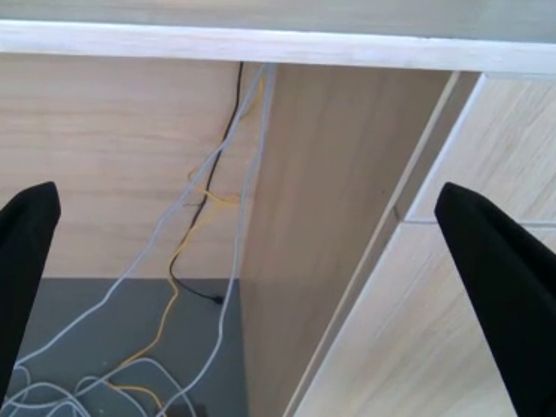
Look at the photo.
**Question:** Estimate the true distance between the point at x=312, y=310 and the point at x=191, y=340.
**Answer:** roughly 65.6 centimeters

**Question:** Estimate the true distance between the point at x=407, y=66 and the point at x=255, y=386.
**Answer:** roughly 85.9 centimeters

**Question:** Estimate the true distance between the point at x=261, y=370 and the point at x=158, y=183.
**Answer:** roughly 43.5 centimeters

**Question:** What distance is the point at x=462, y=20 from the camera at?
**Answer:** About 28.5 centimeters.

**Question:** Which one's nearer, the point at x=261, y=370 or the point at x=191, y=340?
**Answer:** The point at x=261, y=370 is closer to the camera.

